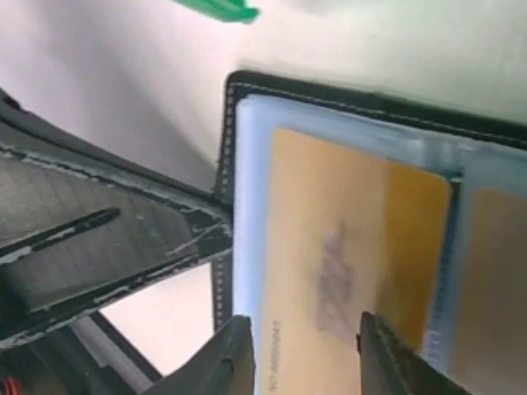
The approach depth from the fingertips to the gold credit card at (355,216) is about 2 centimeters.
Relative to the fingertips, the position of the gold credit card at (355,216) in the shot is higher.
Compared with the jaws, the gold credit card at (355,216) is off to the right.
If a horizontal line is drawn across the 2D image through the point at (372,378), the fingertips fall above it.
